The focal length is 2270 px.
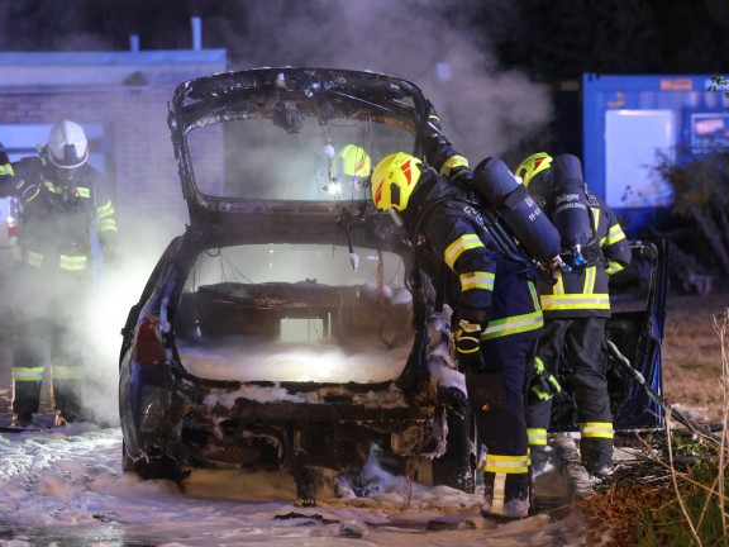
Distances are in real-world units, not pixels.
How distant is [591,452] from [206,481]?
214 cm

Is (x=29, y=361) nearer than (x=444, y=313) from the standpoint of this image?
No

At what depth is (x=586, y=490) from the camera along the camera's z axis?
1118 cm

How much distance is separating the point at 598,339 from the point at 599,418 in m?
0.47

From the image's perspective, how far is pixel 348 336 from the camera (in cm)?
1440

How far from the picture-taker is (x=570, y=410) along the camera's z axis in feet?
44.1

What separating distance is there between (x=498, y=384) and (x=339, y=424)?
894 millimetres

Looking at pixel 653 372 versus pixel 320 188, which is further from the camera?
pixel 320 188

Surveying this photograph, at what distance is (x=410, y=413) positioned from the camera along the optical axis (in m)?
11.2

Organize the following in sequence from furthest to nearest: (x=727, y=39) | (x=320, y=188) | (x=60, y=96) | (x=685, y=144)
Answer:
1. (x=727, y=39)
2. (x=685, y=144)
3. (x=60, y=96)
4. (x=320, y=188)

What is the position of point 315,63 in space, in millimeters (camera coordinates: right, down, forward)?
(-601, -2585, 28020)

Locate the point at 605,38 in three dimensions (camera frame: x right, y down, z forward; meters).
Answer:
(6.43, -6.26, 60.46)

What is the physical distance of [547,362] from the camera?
12720 millimetres

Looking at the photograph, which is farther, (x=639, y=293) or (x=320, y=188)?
(x=639, y=293)

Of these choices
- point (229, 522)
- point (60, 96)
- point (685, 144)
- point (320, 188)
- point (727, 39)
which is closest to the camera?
point (229, 522)

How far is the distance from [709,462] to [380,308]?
17.3ft

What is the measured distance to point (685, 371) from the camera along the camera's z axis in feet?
65.7

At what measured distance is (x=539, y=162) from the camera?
1318 cm

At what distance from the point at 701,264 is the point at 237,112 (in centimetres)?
2265

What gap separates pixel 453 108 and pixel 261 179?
5.38 m

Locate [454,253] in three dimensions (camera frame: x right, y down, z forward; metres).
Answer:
(0.43, -0.09, 10.83)

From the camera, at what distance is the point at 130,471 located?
40.1 feet

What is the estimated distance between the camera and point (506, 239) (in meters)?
11.3
